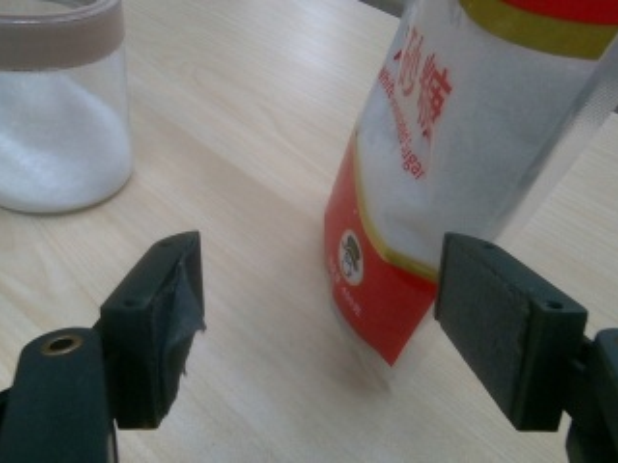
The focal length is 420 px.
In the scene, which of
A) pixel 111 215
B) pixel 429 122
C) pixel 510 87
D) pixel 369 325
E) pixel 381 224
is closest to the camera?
pixel 510 87

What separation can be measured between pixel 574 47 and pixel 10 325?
19.6 cm

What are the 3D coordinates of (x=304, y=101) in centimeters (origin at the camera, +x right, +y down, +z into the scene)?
(-0.4, -10.4, 33.5)

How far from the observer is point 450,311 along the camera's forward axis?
0.319ft

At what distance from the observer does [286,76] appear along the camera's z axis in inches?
14.19

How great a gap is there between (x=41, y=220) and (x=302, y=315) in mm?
132

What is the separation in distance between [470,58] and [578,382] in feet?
0.245

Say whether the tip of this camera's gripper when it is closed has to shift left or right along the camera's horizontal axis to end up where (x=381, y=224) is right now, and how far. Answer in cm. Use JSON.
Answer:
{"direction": "right", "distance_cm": 2.4}

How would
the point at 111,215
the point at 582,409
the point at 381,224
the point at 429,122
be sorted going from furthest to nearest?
1. the point at 111,215
2. the point at 381,224
3. the point at 429,122
4. the point at 582,409

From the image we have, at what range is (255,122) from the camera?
0.297 metres

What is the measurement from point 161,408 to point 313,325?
0.121 metres

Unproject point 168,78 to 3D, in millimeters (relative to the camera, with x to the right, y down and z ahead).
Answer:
(-109, -119, 318)

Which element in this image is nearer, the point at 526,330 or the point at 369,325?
the point at 526,330

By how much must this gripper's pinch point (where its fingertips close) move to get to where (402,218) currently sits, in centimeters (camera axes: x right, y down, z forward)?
(2.9, -1.3, 2.5)

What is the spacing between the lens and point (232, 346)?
17.0cm

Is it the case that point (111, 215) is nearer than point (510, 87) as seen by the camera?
No

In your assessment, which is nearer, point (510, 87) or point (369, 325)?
point (510, 87)

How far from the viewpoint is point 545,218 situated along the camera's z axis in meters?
0.280

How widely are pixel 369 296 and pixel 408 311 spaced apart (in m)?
0.017

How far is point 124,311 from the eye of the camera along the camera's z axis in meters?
0.065

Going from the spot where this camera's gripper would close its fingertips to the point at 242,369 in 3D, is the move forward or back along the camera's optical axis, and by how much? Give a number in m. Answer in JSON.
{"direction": "forward", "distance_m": 0.051}

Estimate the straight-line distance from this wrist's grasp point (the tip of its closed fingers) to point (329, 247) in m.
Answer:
0.082

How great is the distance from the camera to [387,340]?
0.166 metres

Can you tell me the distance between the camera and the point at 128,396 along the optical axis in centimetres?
6.7

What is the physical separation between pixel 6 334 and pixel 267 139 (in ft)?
0.619

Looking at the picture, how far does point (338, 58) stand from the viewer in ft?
1.341

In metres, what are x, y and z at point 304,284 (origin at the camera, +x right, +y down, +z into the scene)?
(-0.003, 0.026, 0.202)
